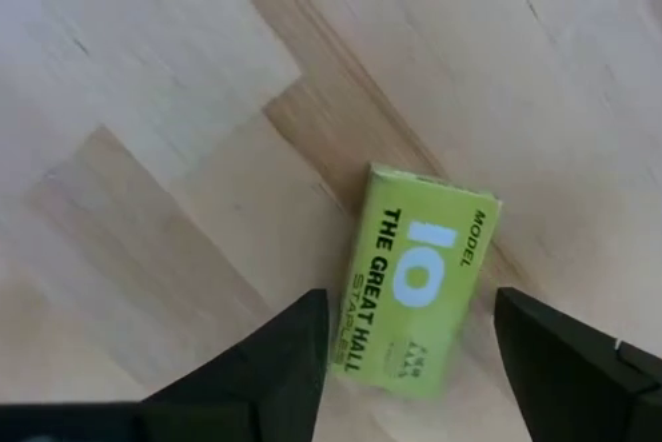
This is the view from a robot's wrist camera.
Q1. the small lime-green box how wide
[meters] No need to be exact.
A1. 0.03 meters

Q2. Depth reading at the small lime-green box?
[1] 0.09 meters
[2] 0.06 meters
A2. 1

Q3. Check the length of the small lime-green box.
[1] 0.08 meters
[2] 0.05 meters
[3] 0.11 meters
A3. 2

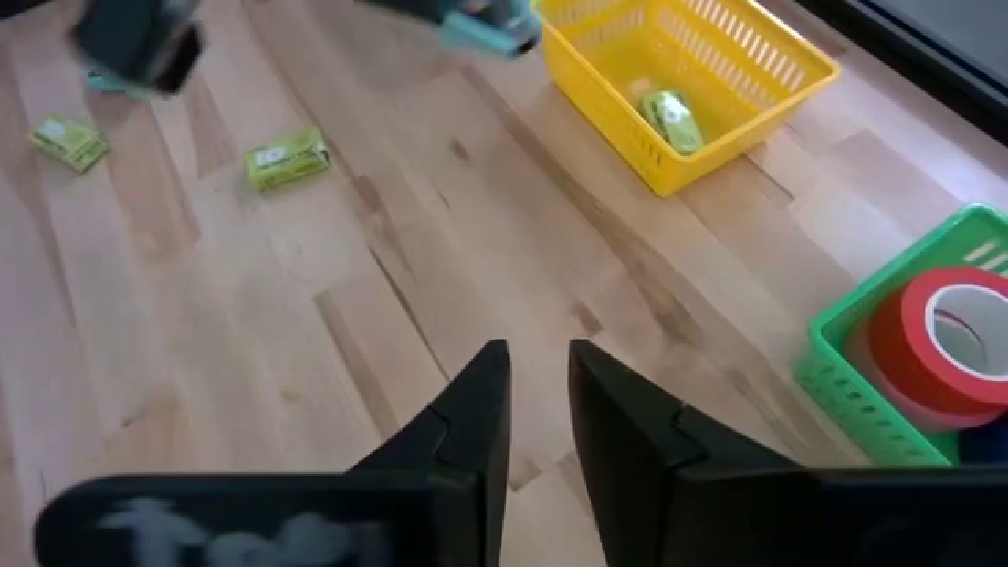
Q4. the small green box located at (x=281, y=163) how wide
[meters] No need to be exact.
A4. 0.03 meters

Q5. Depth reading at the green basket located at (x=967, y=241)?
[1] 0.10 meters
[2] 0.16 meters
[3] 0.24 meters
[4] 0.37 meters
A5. 3

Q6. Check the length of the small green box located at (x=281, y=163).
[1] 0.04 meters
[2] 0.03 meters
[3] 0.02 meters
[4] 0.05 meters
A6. 4

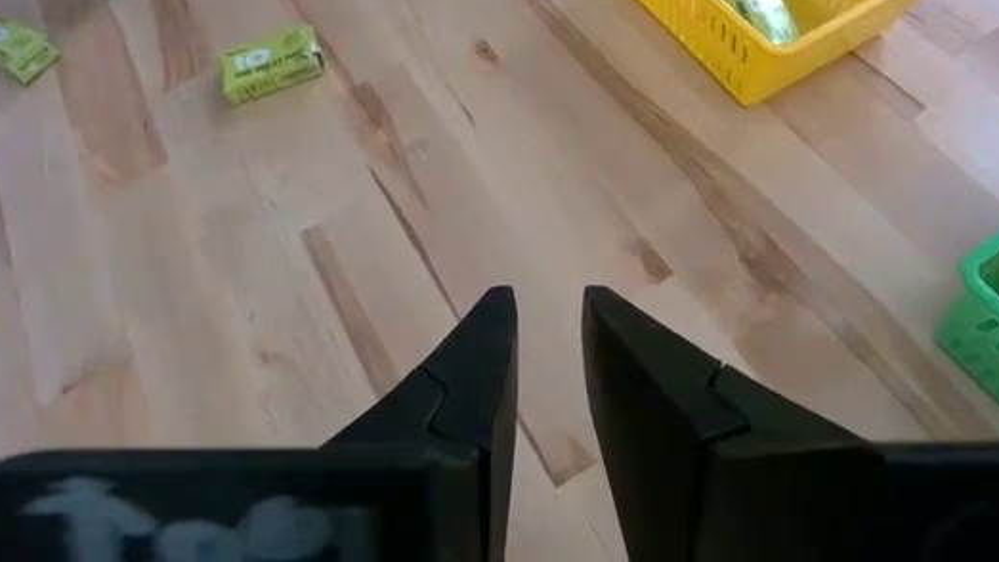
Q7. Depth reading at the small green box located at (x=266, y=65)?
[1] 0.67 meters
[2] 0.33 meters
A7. 2

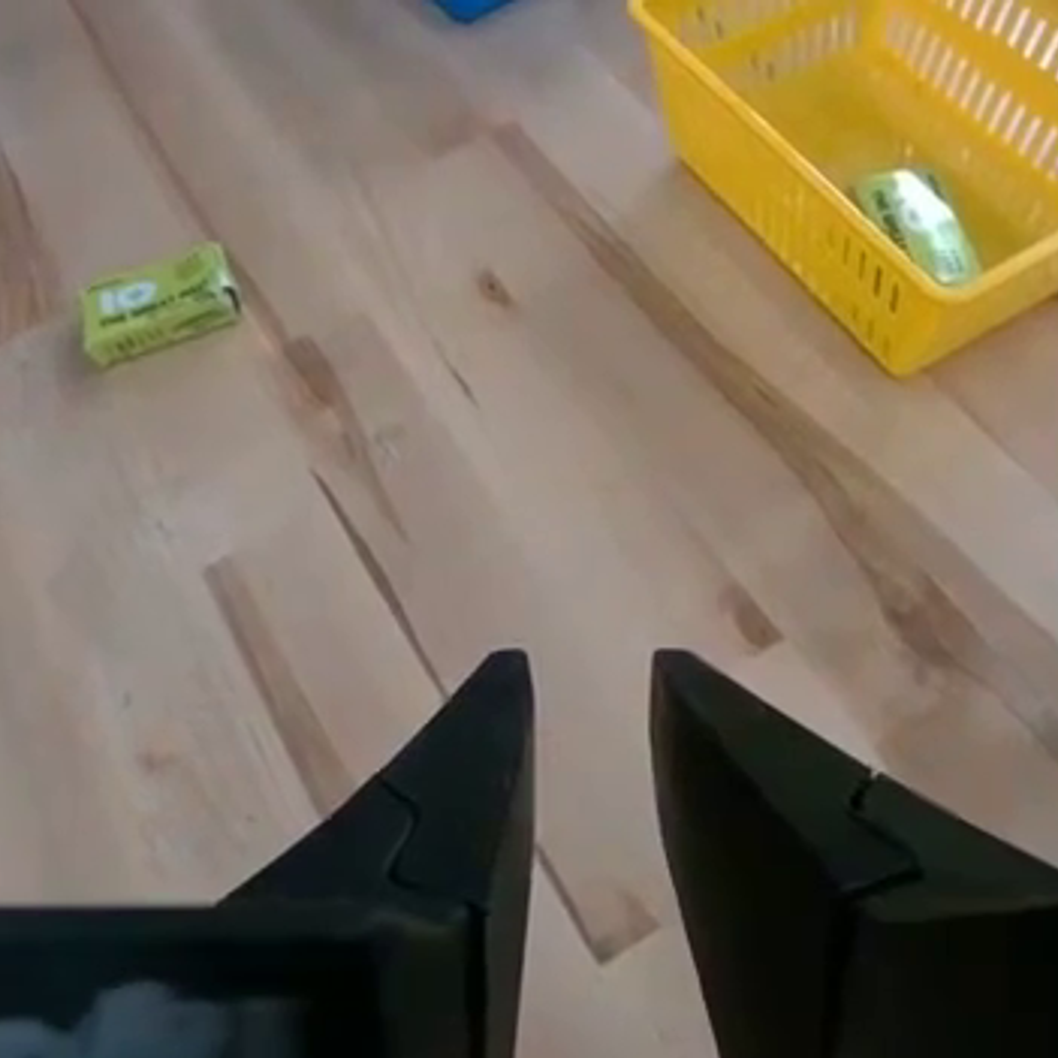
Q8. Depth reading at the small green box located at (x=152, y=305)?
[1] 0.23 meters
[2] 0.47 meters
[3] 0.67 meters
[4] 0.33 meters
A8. 4

